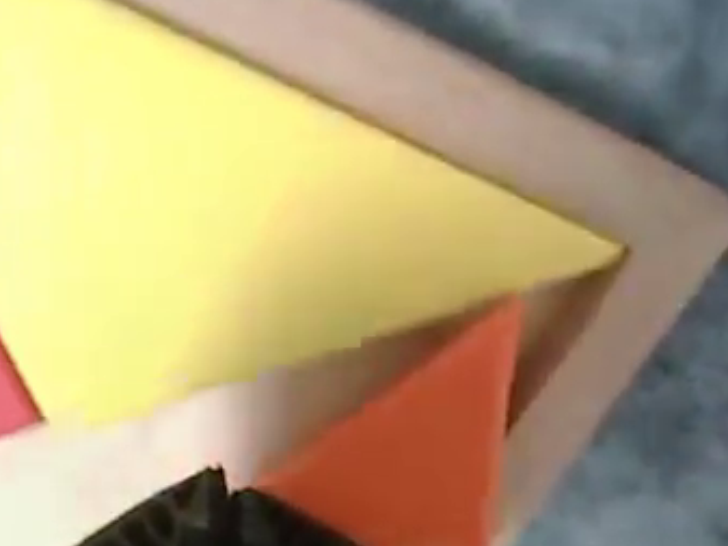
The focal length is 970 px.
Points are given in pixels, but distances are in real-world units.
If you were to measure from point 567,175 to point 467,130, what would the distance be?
1.2 cm

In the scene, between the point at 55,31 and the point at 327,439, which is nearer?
the point at 55,31

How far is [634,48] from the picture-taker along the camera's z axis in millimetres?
107

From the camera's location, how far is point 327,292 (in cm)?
11.1

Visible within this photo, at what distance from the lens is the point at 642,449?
0.126 metres

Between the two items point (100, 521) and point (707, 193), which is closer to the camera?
point (707, 193)

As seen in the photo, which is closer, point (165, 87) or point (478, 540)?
point (165, 87)

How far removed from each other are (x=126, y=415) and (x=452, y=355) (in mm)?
40

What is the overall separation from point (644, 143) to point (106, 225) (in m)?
0.060

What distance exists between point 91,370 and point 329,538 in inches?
1.37

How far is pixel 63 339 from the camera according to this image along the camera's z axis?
113mm

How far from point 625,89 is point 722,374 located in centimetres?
3.8

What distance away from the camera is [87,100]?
0.101m

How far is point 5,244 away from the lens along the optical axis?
10.8cm

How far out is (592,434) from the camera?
125 millimetres

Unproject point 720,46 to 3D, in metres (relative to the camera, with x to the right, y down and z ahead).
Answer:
(0.037, -0.024, 0.107)

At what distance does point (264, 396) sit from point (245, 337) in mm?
11

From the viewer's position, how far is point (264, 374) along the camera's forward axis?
119mm

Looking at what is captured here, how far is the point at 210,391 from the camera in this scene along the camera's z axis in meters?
0.119

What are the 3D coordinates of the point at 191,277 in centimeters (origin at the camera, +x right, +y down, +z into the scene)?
(-2.0, 0.0, 11.0)

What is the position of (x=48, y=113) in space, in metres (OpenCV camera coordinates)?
(-0.033, -0.017, 0.102)
